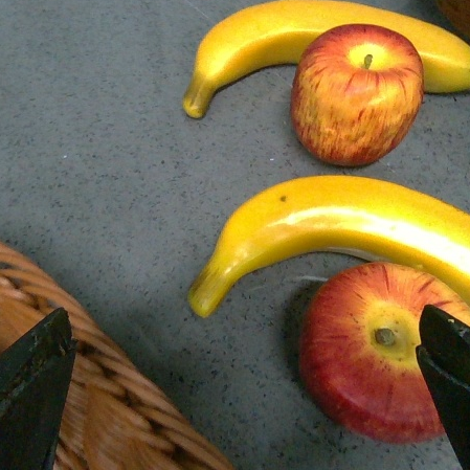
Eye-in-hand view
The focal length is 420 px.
Q: If the arm swaps the places of the banana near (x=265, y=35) and the apple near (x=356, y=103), which way does the apple travel in the image, right or left?
A: left
Q: If each half of the frame held a separate inventory, which half's inventory, right or left, would contain the apple?
A: right
